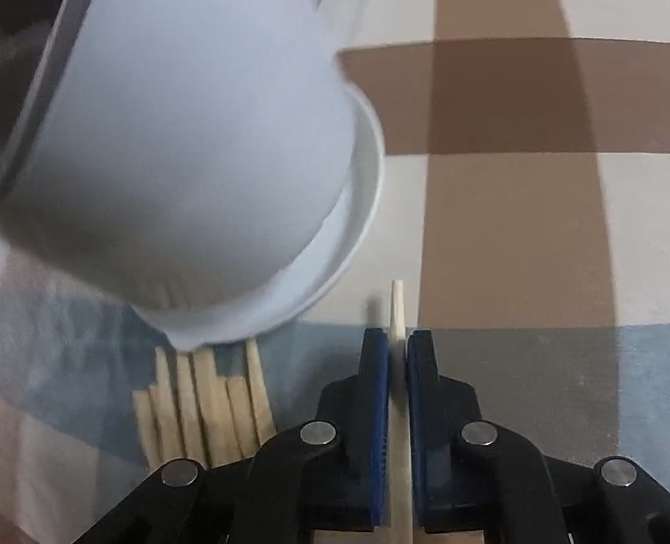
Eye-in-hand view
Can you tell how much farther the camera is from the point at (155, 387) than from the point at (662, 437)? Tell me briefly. Something like 0.054 m.
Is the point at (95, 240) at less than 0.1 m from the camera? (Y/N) Y.
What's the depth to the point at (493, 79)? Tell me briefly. The point at (493, 79) sits about 0.164 m away.
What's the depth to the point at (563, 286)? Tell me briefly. I'd say 0.129 m.
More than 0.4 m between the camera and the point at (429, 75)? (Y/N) N.
